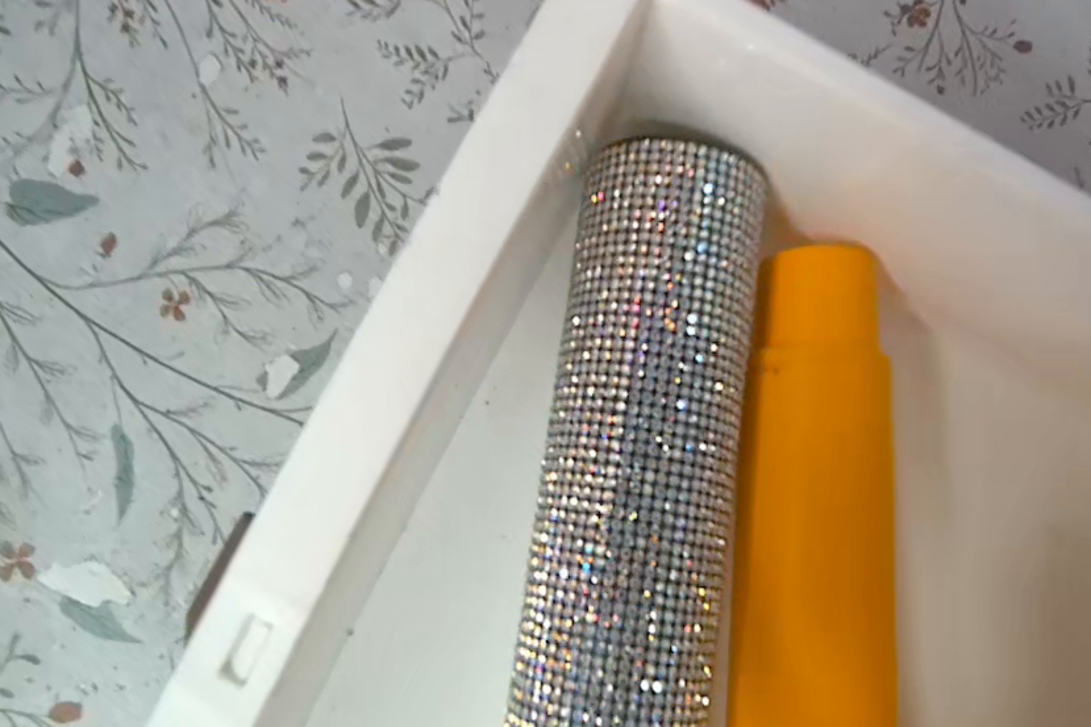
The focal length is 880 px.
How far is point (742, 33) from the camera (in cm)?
15.6
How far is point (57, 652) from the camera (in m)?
0.329
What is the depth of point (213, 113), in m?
0.357
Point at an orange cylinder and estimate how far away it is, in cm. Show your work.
Position in the image: (813, 563)
Edges: (728, 699), (897, 706)
Apparent size = √((897 - 728)² + (706 - 699)²) = 169 px
Real size ≈ 3.3 cm
Depth = focal length × real size / apparent size = 880 × 3.3 / 169 = 17.2 cm
